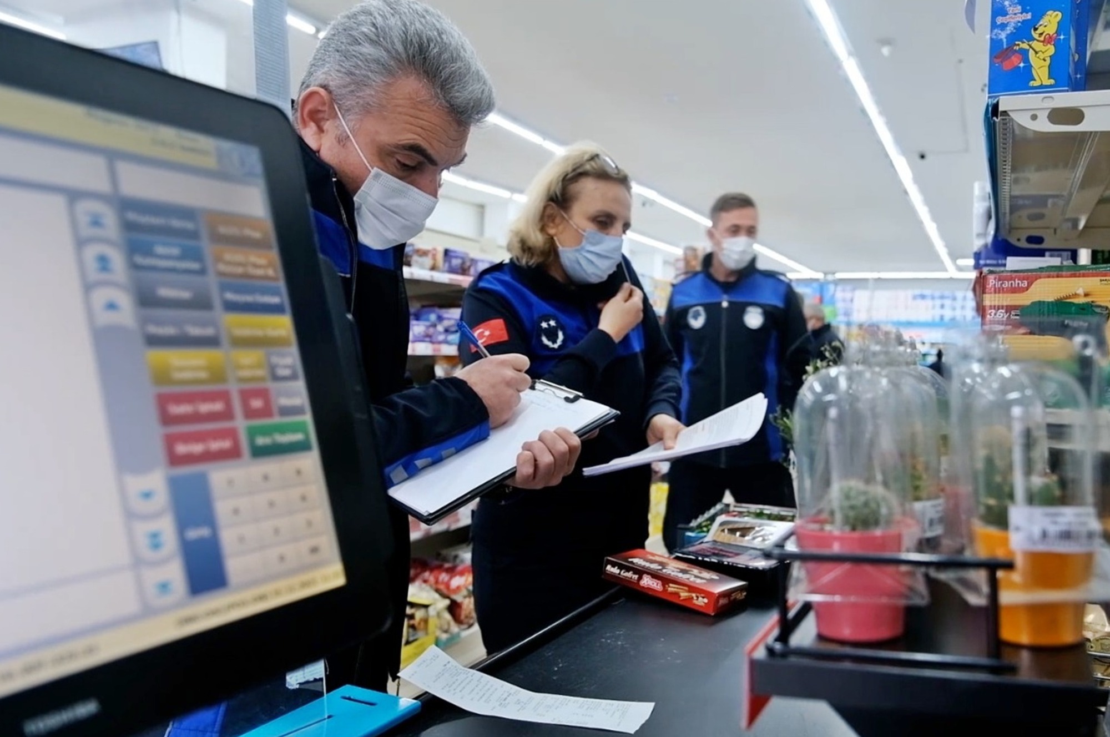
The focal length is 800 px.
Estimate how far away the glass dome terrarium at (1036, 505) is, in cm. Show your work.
Opposite edges: (1020, 363), (1040, 647)
Actual size ≈ 17.4 cm
Size in pixels = √((1040 − 1020)² + (647 − 363)²) = 285 px
Distance from the camera = focal length × actual size / size in pixels = 800 × 17.4 / 285 = 48.8 cm
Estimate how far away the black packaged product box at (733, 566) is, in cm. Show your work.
Opposite edges: (680, 549), (776, 595)
Actual size ≈ 15.8 cm
Size in pixels = √((776 − 680)² + (595 − 549)²) = 106 px
Distance from the camera = focal length × actual size / size in pixels = 800 × 15.8 / 106 = 119.2 cm
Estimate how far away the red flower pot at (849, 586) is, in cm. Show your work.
Opposite edges: (850, 530), (850, 643)
Actual size ≈ 6.8 cm
Size in pixels = 643 − 530 = 113 px
Distance from the camera = focal length × actual size / size in pixels = 800 × 6.8 / 113 = 48.1 cm
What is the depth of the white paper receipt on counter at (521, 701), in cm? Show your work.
Opposite edges: (406, 668), (638, 728)
Actual size ≈ 23.6 cm
Size in pixels = √((638 − 406)² + (728 − 668)²) = 240 px
Distance from the camera = focal length × actual size / size in pixels = 800 × 23.6 / 240 = 78.7 cm
